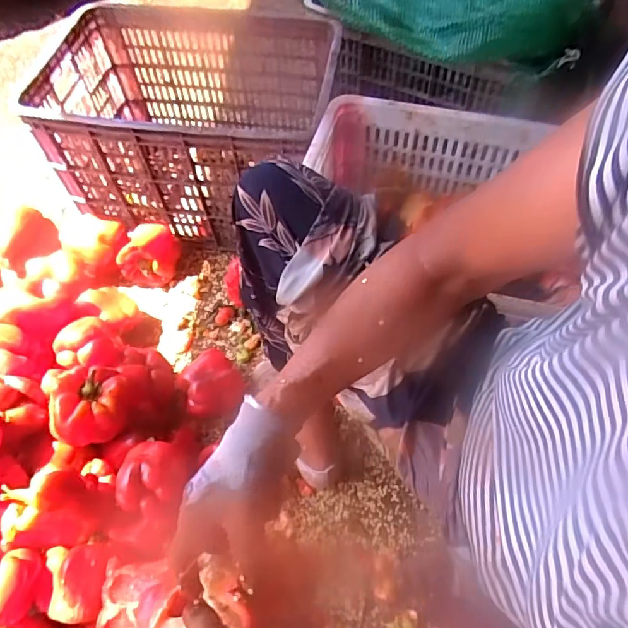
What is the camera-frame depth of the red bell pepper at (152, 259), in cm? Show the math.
Edge pixels: (115, 256), (180, 256)
Actual size across the line of sight ~ 12.6 cm
Size in the image = 180 - 115 = 65 px
Focal length ~ 490 px
Distance = focal length * actual size / size in the image = 490 * 12.6 / 65 = 95.0 cm
